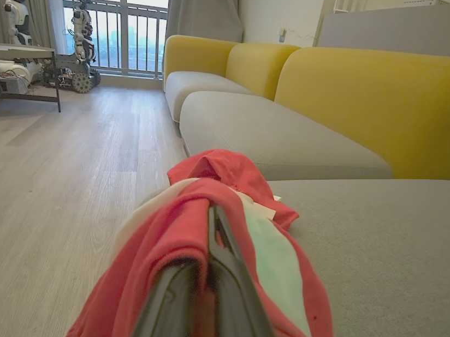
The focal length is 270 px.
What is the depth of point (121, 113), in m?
2.336
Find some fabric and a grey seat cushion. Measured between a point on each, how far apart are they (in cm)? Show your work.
Fabric: at (424, 107), depth: about 79.2 cm
Grey seat cushion: at (427, 248), depth: about 38.8 cm
Difference in the image plane: about 45.2 cm
Depth difference = 79.2 - 38.8 = 40.4 cm
Total distance = sqrt(difference in the image plane^2 + depth difference^2) = sqrt(45.2^2 + 40.4^2) = 60.6 cm
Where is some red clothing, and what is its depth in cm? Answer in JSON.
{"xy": [223, 166], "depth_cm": 36.3}
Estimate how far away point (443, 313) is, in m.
0.285
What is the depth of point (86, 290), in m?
0.707
